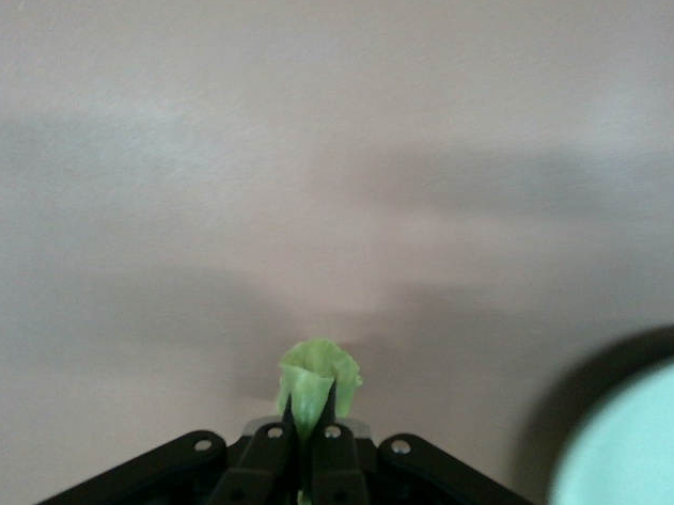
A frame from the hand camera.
Which is the more distant of the lettuce at <315, 383> and the spot at <145, 38>?
=> spot at <145, 38>
From where this photo was taken, how far away is the spot at <196, 17>? (in mm) Just the number.
=> 200
How much distance separates the camera from the spot at <381, 127>? (in mm) Just the number.
=> 206
Depth of the spot at <155, 112> from the viewer? (in mm) Just the number.
=> 212
